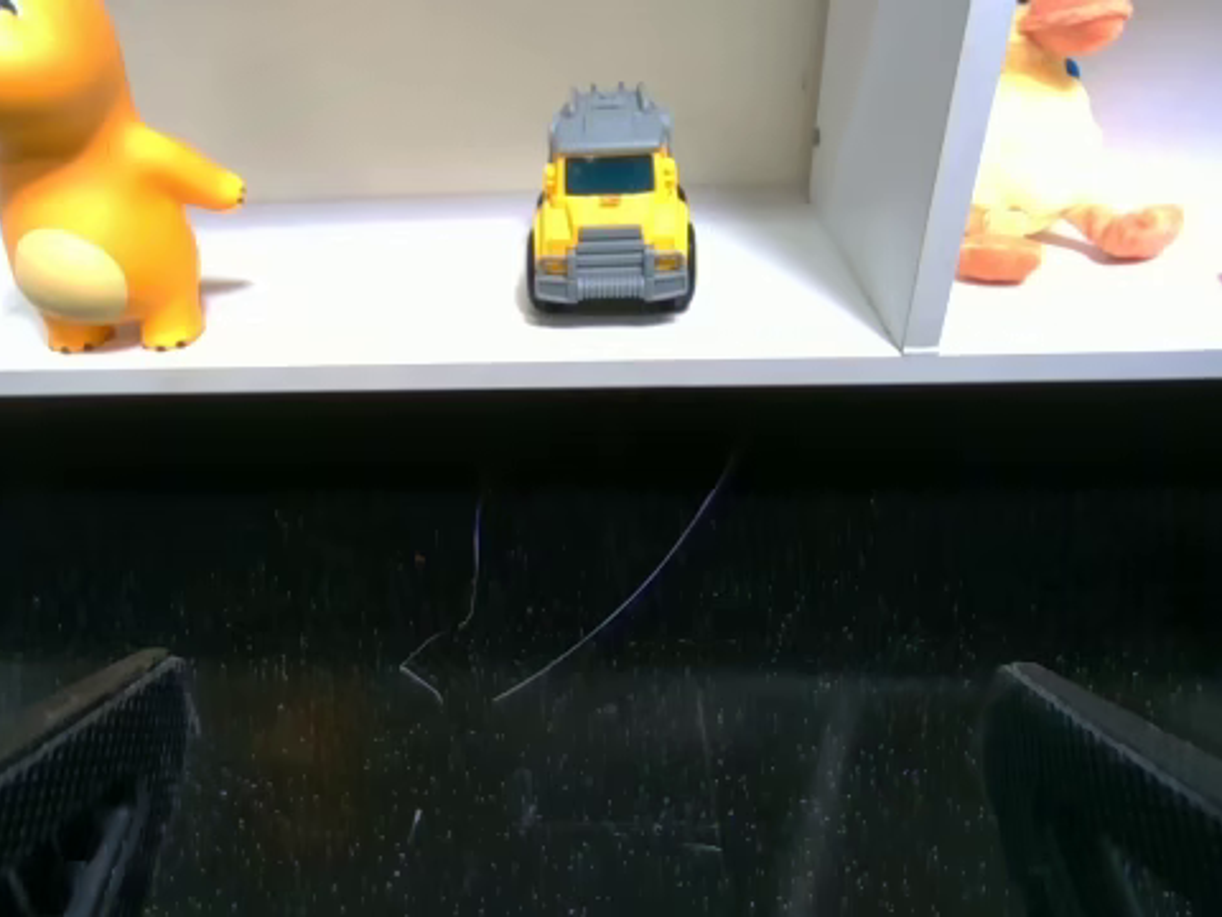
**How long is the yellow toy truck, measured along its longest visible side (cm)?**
8.3

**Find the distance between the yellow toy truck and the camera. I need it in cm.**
30.7

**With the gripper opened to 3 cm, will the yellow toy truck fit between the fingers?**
No

